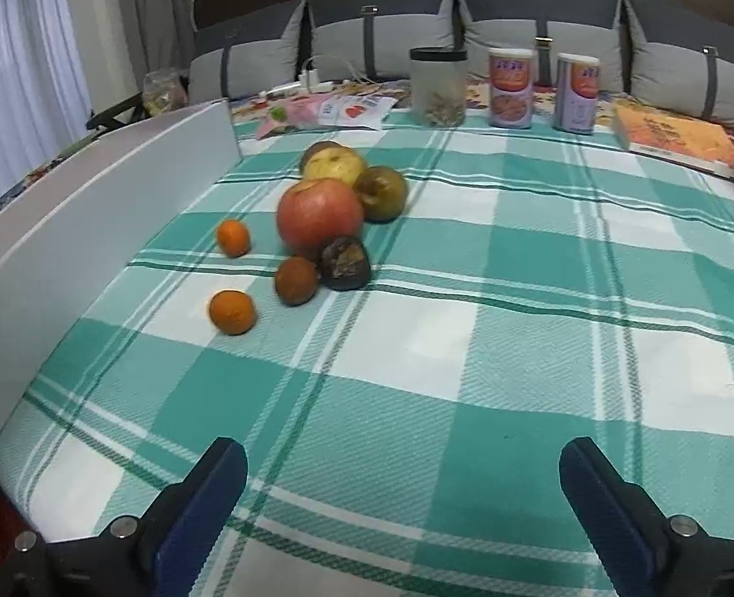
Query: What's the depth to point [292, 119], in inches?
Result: 23.4 in from the camera.
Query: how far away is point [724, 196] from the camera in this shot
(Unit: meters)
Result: Maybe 0.338 m.
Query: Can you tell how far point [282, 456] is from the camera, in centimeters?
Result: The camera is 18.7 cm from point [282, 456].
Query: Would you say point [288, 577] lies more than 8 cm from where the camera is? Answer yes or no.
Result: Yes.
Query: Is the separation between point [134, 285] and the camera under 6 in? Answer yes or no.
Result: No.
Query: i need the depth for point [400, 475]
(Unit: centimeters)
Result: 17.2 cm, roughly.
